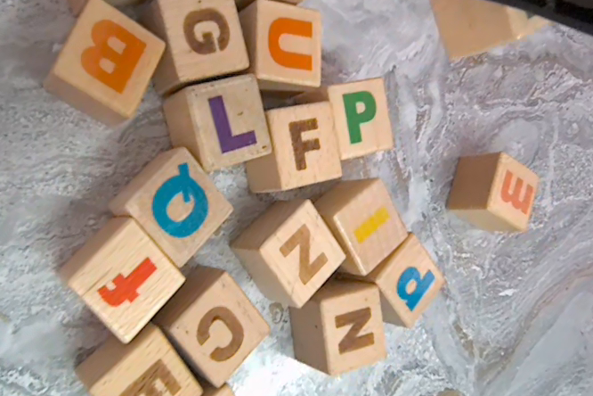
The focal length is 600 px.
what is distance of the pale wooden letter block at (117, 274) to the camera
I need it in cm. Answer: It's roughly 20.5 cm from the lens.
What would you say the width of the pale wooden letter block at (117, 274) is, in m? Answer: About 0.033 m across.
